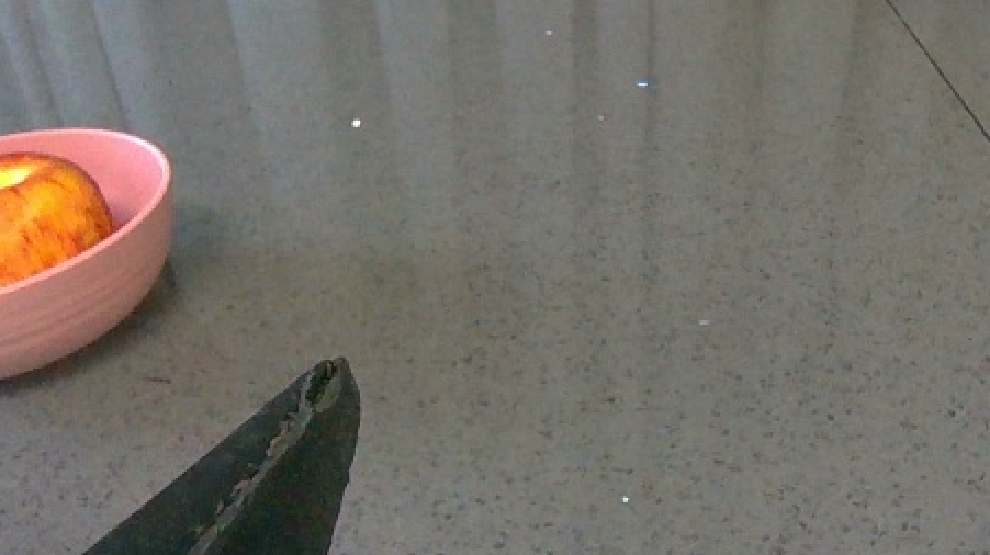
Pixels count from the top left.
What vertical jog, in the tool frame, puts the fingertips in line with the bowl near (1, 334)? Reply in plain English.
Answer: Shift 4.5 inches down.
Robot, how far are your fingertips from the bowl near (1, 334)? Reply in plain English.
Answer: Close to 10.9 inches.
